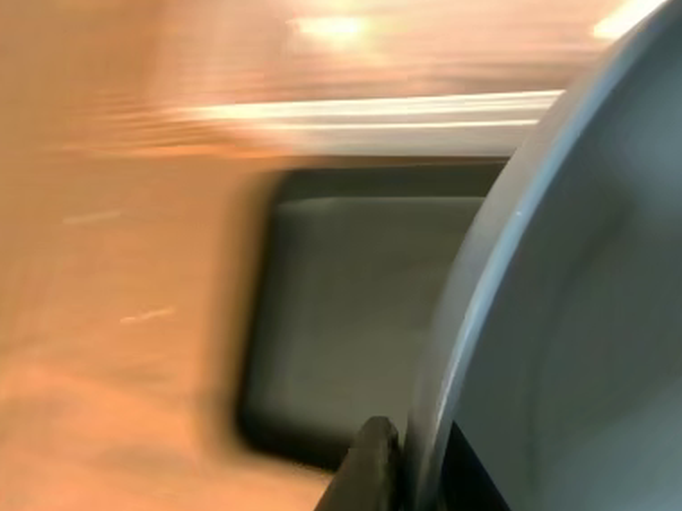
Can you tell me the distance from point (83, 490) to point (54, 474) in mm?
38

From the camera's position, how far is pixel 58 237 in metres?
0.564

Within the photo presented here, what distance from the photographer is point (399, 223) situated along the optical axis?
0.379 meters

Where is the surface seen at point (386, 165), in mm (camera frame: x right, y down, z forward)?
(31, -59, 379)

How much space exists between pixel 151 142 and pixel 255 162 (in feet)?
0.400

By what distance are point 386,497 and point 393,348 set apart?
29.9 cm

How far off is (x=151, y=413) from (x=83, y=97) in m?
0.307

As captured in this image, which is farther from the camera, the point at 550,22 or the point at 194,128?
the point at 194,128

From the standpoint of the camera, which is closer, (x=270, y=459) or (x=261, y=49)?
(x=270, y=459)

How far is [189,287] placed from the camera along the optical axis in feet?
1.530

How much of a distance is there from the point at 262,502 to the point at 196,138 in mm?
284

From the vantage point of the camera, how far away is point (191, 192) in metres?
0.484

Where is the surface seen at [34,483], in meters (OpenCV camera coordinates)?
(-0.252, 0.190, 0.521)

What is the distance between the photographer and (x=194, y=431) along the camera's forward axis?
1.441 feet

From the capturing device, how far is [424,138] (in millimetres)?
326

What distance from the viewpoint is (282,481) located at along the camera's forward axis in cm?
39.2

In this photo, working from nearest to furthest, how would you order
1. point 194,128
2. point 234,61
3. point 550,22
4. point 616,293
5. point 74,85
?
1. point 616,293
2. point 550,22
3. point 234,61
4. point 194,128
5. point 74,85

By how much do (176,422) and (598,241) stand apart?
1.303ft

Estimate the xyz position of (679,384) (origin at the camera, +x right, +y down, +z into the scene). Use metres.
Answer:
(0.077, 0.030, 0.125)

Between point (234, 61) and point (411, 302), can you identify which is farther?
point (234, 61)

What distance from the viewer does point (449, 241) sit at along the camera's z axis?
0.357m

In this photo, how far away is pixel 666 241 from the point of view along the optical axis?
0.390 ft

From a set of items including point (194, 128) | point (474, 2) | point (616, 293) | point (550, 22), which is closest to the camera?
point (616, 293)
